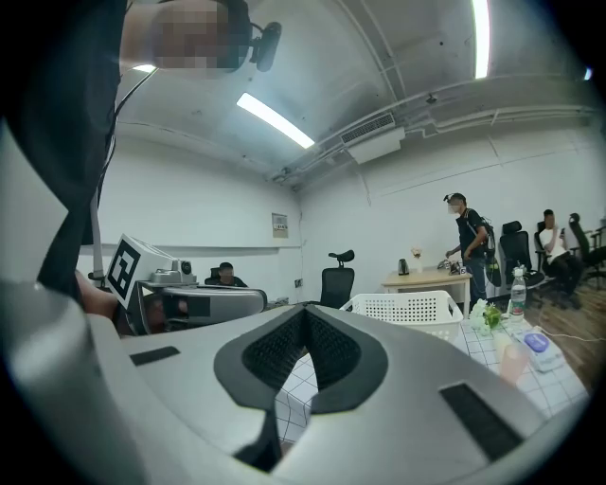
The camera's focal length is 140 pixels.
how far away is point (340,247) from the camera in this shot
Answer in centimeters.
About 305.0 cm.
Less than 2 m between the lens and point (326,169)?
No.
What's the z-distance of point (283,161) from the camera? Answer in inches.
About 115.6 in.
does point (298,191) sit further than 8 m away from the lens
No.
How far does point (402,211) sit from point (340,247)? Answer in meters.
About 1.443 m.
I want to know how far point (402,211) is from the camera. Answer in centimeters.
About 227.6 cm.
